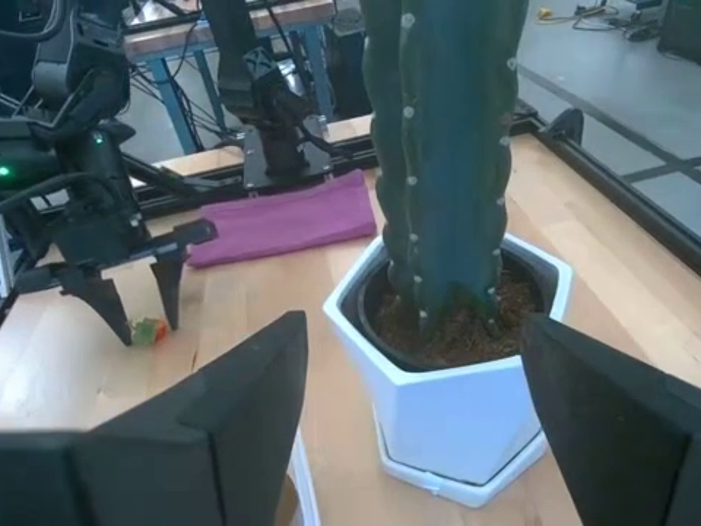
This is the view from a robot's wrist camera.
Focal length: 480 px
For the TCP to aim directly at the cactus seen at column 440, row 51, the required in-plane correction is 0.012 metres to the right and 0.067 metres up.
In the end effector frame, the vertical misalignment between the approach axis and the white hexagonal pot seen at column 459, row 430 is 0.126 metres down.
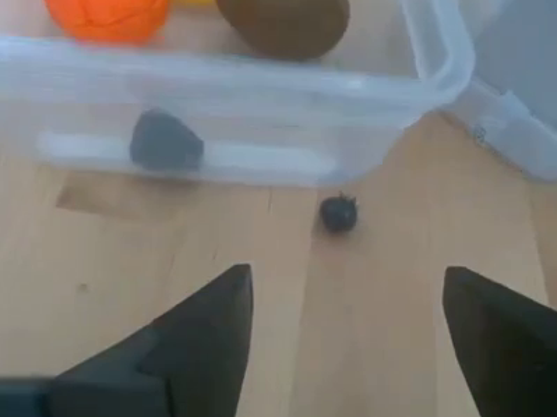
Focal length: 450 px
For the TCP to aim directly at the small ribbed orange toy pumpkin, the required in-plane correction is 0.086 metres to the left and 0.074 metres up.
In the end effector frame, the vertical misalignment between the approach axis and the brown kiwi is 0.074 metres up.
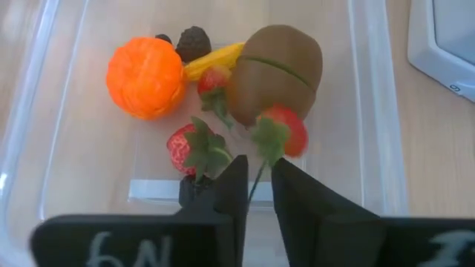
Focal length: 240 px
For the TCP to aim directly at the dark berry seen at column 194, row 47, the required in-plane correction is 0.040 metres to the left and 0.054 metres up.
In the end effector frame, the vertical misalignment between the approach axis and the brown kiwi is 0.040 metres up.
